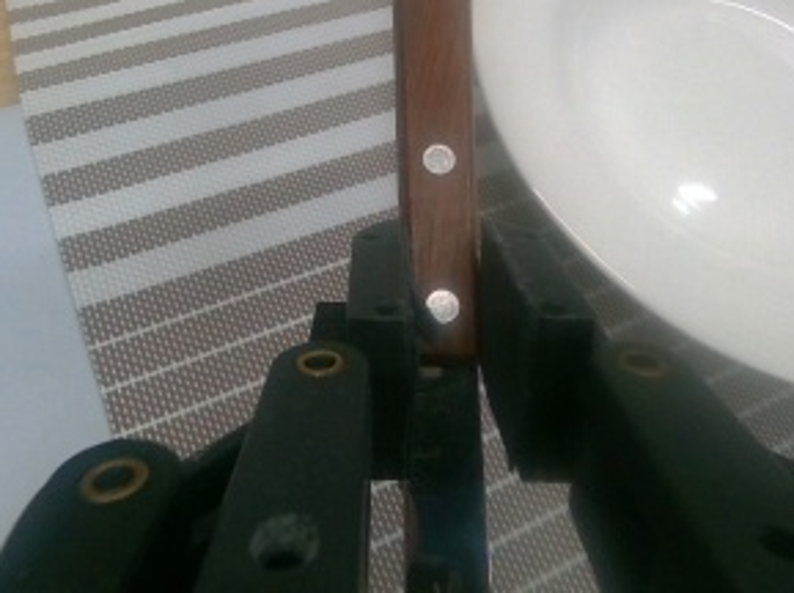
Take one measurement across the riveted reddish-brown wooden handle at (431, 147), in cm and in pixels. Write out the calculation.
True size ~ 1.3 cm
Opposite edges: (400, 149), (474, 146)
Size in the image = sqrt((474 - 400)**2 + (149 - 146)**2) = 74 px
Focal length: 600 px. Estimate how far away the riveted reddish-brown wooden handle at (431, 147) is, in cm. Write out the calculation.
Distance from the camera = focal length * true size / size in the image = 600 * 1.3 / 74 = 10.5 cm
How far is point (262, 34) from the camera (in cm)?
21.5
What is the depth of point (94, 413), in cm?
15.9
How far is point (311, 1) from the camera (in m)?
0.224
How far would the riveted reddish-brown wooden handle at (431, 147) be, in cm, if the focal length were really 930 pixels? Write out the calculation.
Distance from the camera = focal length * true size / size in the image = 930 * 1.3 / 74 = 16.3 cm
